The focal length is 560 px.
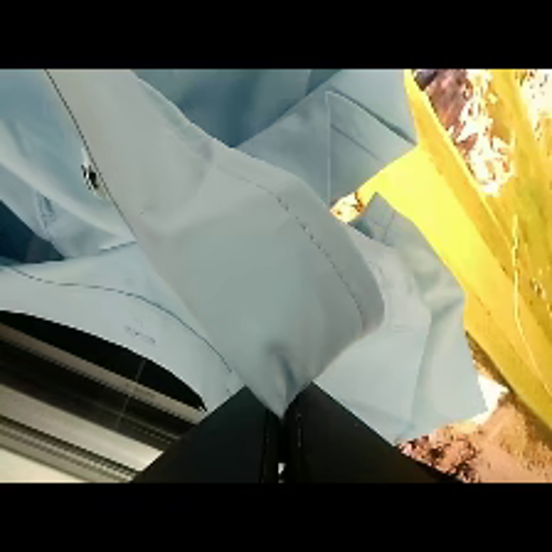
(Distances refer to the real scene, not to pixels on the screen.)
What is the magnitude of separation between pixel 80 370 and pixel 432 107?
306 millimetres

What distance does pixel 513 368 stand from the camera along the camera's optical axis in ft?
1.384

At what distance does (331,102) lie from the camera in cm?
31.4

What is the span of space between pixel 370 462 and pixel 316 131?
0.806 feet

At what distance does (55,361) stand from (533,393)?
362 millimetres

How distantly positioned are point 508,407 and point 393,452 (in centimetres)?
36.4

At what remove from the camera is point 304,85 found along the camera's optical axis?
0.330 metres

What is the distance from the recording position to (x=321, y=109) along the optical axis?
1.036 ft

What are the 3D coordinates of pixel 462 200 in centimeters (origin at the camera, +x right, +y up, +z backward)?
(14.6, 7.1, -37.7)

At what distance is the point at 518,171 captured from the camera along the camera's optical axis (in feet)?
1.213

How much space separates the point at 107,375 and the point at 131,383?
0.019m

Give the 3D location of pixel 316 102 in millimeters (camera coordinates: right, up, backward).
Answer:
(41, 114, -316)

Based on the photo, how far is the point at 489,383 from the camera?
0.425m

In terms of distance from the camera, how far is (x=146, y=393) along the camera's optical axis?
43.5 cm

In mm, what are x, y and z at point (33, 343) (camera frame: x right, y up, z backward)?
(-156, -28, -421)

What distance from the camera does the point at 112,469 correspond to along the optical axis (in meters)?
0.453

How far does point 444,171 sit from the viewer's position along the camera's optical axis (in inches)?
14.54

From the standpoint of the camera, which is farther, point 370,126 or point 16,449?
point 16,449

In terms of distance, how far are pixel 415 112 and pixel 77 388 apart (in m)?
0.308
